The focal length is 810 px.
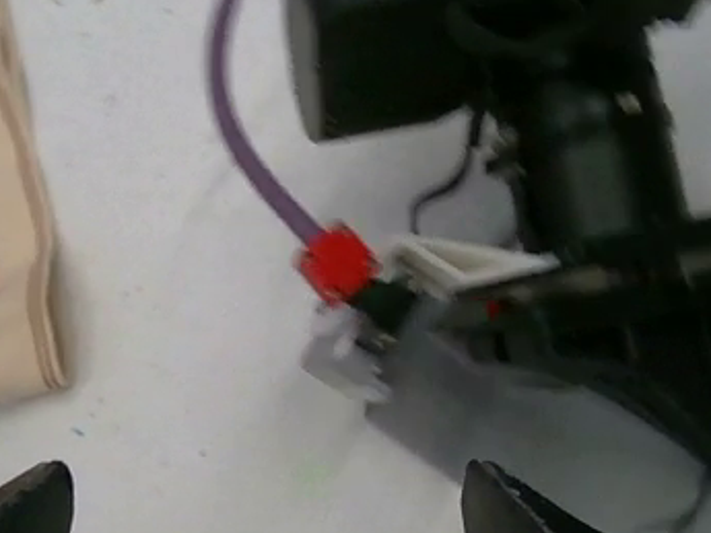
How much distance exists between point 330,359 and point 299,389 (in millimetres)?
115

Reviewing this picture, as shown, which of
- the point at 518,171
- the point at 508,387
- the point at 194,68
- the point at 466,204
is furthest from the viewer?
the point at 194,68

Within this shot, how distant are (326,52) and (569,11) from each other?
0.074m

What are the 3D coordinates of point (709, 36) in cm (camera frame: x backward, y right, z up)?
(-37.6, 15.8, 10.2)

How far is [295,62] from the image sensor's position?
0.909 ft

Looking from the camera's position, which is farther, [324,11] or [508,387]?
[508,387]

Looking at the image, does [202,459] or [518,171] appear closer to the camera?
[518,171]

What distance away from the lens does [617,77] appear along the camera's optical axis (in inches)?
10.40

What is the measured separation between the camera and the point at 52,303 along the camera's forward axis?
0.389 metres

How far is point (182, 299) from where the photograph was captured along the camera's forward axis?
377 mm

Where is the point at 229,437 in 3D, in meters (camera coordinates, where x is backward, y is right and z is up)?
(-0.347, -0.056, -0.075)

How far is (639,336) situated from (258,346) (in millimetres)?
170

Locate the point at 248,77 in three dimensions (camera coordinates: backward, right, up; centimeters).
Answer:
(-41.7, -5.5, 9.6)

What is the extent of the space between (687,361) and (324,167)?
19.2 cm

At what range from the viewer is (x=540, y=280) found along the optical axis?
0.244 meters

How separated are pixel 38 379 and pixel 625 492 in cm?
25.5

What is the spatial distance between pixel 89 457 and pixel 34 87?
215 mm

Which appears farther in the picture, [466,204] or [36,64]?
[36,64]

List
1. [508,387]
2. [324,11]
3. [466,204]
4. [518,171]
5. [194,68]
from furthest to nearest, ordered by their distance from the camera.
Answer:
1. [194,68]
2. [466,204]
3. [508,387]
4. [518,171]
5. [324,11]

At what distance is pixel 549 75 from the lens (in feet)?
0.865

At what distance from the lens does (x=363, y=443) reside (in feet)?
1.099

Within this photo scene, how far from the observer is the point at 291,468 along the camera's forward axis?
0.337m

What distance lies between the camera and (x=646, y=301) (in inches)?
9.77
